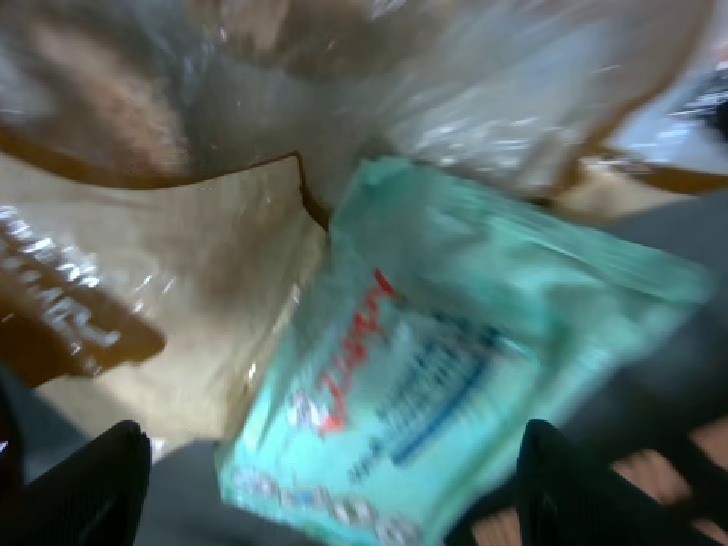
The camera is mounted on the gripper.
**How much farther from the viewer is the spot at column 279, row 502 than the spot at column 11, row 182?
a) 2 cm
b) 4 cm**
a

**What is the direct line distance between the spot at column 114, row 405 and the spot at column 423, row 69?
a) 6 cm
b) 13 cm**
b

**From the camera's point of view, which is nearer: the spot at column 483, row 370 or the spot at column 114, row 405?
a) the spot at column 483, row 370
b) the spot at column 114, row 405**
a

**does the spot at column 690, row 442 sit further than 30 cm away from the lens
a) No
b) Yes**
a

